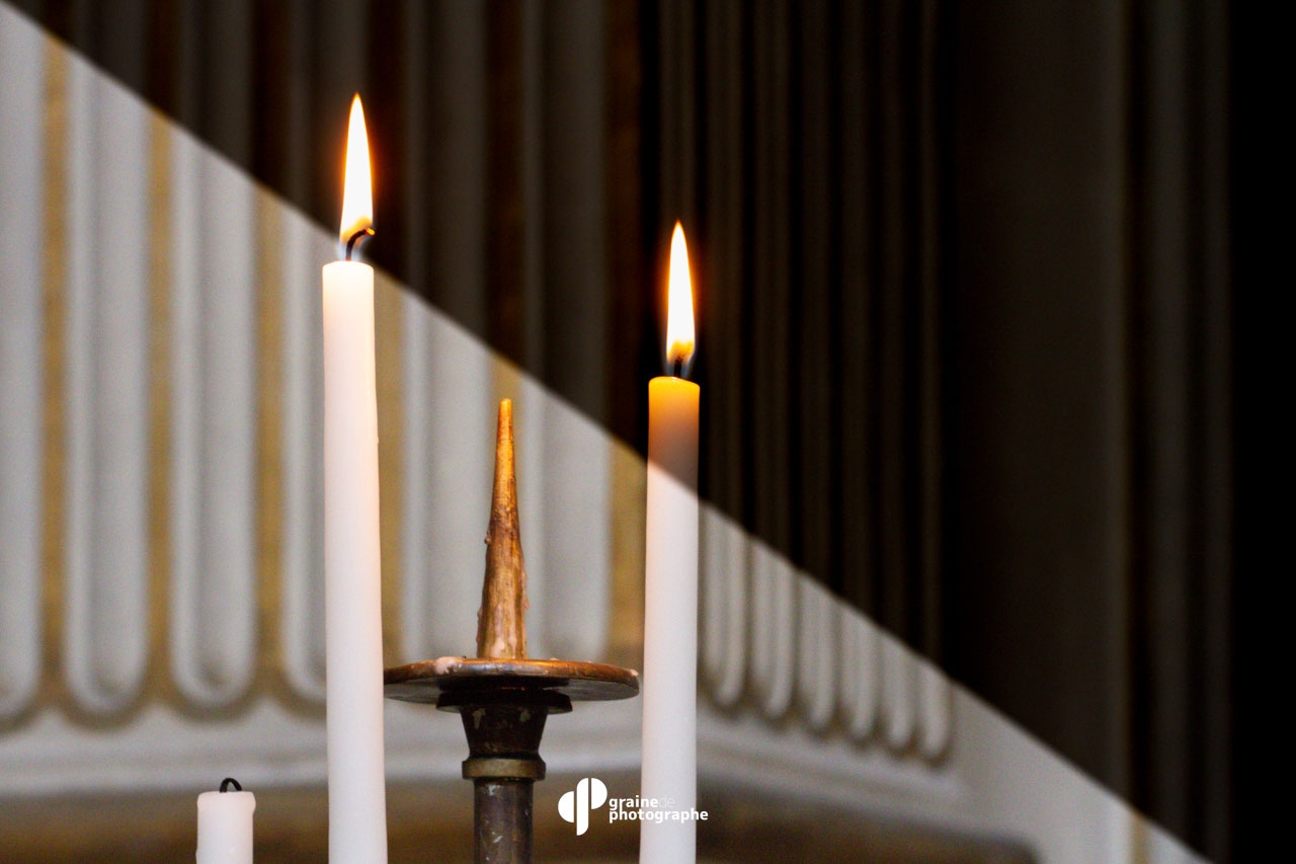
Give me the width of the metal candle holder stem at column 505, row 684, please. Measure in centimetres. 7.3 cm
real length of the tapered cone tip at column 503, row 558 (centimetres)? 7.5 cm
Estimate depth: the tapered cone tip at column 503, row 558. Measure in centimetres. 70.5 cm
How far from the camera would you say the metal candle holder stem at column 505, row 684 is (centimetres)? 68.0 cm
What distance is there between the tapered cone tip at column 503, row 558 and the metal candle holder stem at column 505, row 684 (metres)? 0.042 m
